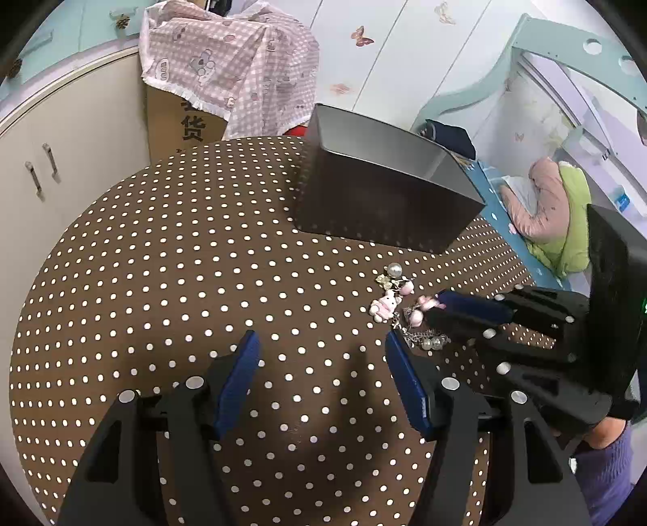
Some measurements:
the point at (239, 77) camera depth: 20.5 inches
range to the point at (148, 403): 2.4 inches
straight-line distance the point at (148, 403) to the point at (271, 463): 2.7 inches
depth at the point at (167, 371): 4.0 inches
